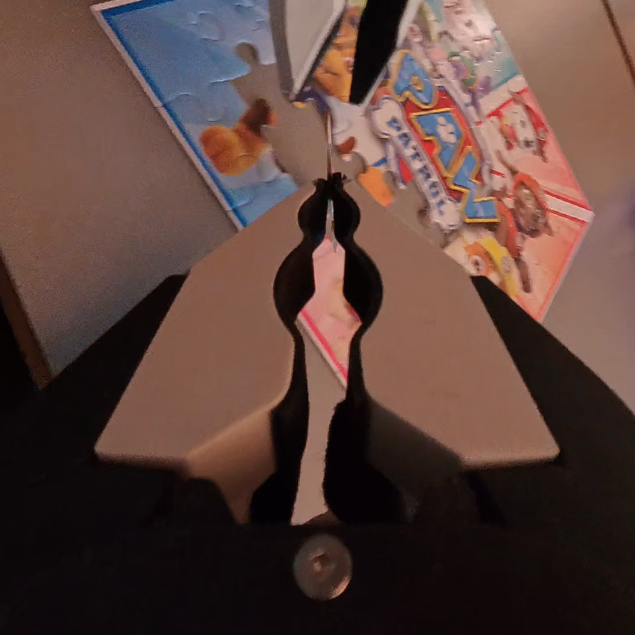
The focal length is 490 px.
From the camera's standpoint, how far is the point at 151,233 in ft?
0.503

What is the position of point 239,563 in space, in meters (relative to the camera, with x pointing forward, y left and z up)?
(0.055, 0.008, -0.024)

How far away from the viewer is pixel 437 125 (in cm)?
24.9

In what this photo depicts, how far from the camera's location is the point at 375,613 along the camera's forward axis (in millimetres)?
52

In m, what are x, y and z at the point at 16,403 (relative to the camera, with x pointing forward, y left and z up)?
(0.259, 0.150, -0.037)

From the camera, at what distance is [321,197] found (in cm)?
12.0

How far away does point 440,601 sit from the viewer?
5.3 cm

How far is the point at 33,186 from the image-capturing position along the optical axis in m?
0.134

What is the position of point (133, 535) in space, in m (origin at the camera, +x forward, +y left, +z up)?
(0.058, 0.019, -0.022)

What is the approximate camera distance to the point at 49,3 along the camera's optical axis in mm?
138

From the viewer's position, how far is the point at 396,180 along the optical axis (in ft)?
0.736

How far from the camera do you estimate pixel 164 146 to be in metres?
0.157
